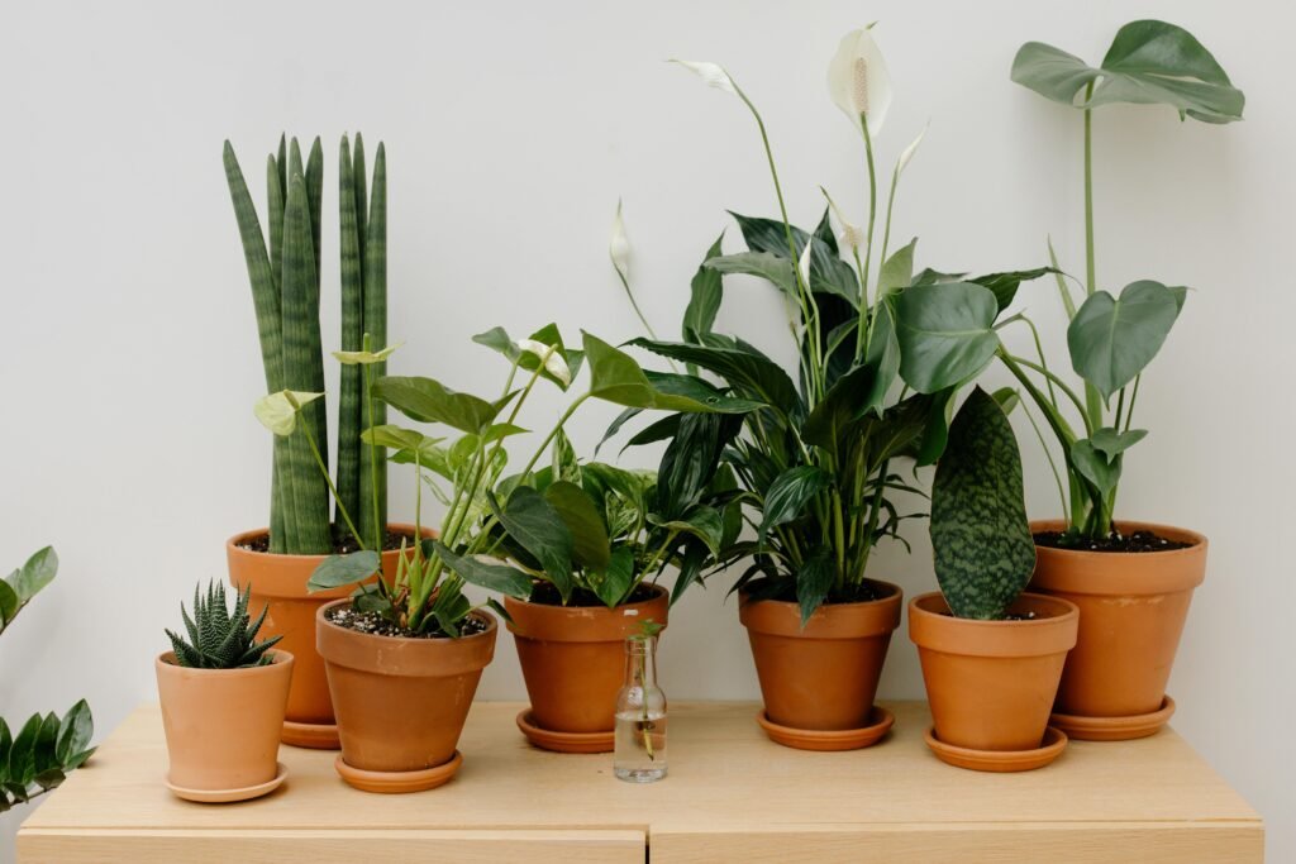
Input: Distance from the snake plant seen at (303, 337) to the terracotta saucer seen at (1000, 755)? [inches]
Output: 27
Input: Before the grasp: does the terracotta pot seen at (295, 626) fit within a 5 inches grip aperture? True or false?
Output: False
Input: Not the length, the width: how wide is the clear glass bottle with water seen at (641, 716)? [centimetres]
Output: 4
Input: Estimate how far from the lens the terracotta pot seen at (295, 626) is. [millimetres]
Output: 1681
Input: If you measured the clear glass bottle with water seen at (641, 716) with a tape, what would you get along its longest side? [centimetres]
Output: 12
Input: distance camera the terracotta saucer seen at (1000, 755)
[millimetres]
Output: 1643
